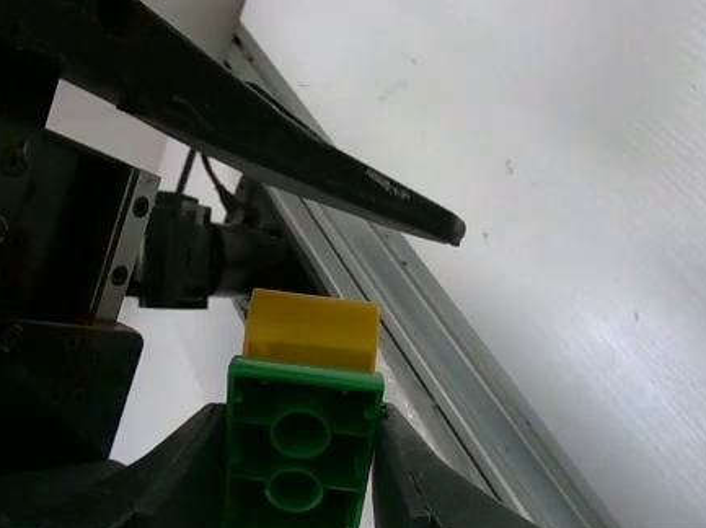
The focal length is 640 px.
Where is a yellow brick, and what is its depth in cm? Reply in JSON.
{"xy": [289, 330], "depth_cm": 14.8}
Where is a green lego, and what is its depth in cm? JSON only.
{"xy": [300, 421], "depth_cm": 13.7}
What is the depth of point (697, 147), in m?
0.28
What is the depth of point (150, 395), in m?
0.83
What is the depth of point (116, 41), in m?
0.11
